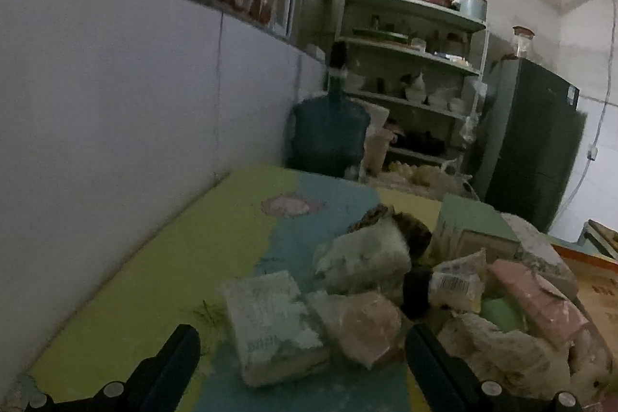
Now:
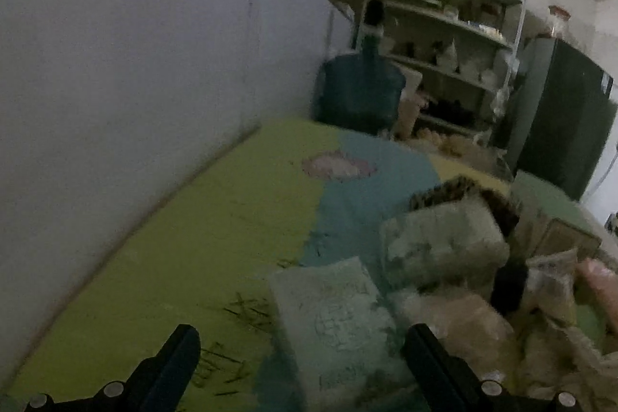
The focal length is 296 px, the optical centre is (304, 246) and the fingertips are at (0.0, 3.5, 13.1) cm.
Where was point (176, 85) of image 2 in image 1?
[158, 143]
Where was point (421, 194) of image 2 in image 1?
[355, 223]
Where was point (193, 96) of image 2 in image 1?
[173, 151]
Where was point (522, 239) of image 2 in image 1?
[444, 250]
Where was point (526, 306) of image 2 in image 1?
[435, 303]
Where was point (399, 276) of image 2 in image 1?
[321, 284]
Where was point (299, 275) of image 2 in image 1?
[241, 283]
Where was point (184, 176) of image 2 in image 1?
[163, 218]
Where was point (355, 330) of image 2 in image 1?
[274, 314]
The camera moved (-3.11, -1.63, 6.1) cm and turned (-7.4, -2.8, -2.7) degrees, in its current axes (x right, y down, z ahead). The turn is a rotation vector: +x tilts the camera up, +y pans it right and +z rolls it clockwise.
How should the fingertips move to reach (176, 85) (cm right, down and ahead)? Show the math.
Match in image 1: (158, 143)
Lens distortion: too large to triangulate
Estimated depth ~ 20.4 cm
Right of the camera ~ -10.8 cm
Down from the camera ~ -13.4 cm
Offset = (right, down, depth) - fingertips = (-10.8, -13.4, 20.4) - (0.0, 3.5, 13.1) = (-10.8, -16.9, 7.3) cm
Would the fingertips close on that exact spot? no
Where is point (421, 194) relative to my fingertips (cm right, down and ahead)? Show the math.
Match in image 1: (355, 223)
Lens distortion: too large to triangulate
Estimated depth ~ 23.9 cm
Right of the camera ~ 10.1 cm
Down from the camera ~ -4.4 cm
Offset = (right, down, depth) - fingertips = (10.1, -4.4, 23.9) - (0.0, 3.5, 13.1) = (10.1, -7.9, 10.8) cm
Would the fingertips close on that exact spot? no
